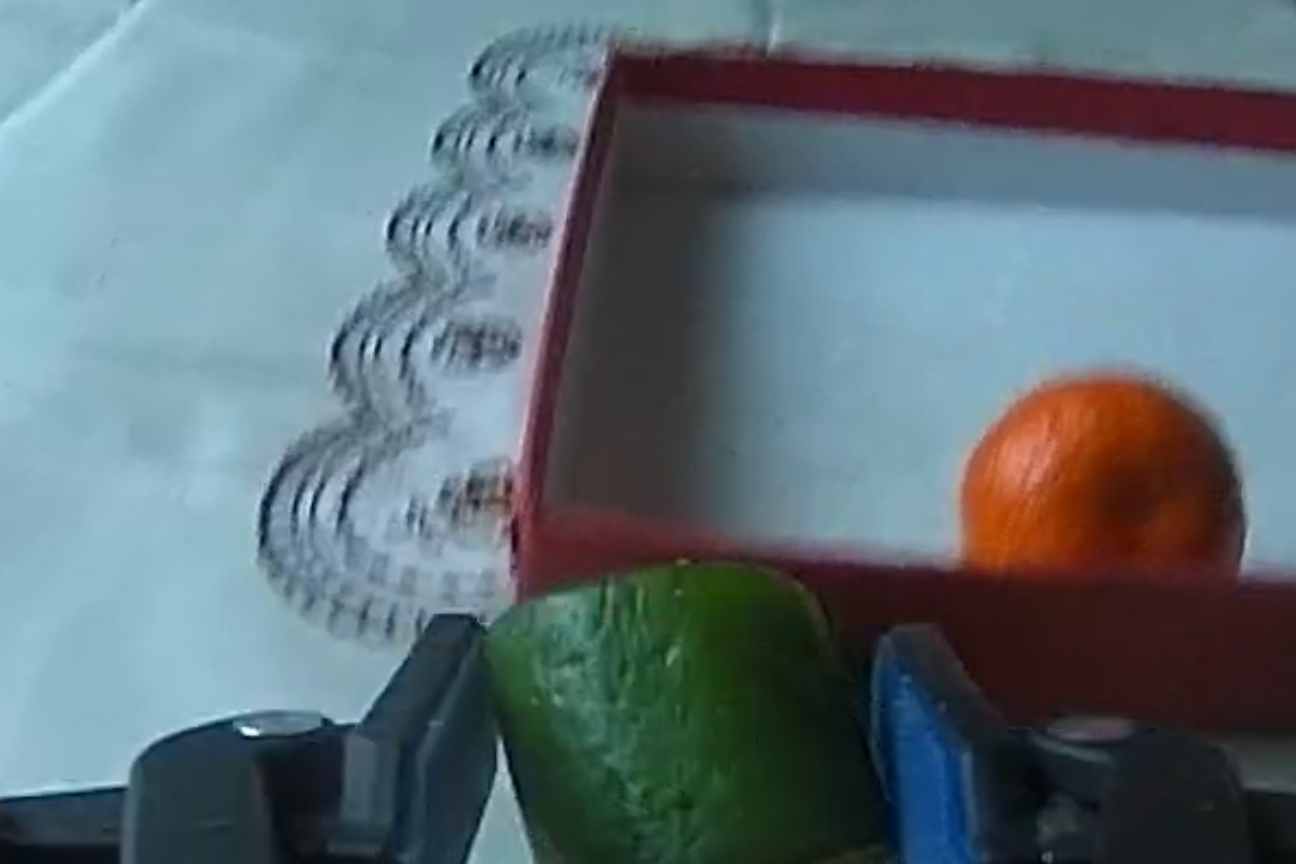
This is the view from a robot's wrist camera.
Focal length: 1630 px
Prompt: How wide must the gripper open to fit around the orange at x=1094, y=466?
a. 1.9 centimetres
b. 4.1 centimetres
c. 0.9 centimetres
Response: b

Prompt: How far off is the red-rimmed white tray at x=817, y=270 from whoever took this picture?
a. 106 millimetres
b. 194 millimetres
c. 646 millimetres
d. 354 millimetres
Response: d

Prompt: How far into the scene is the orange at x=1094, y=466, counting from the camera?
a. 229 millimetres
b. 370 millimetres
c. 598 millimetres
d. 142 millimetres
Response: a

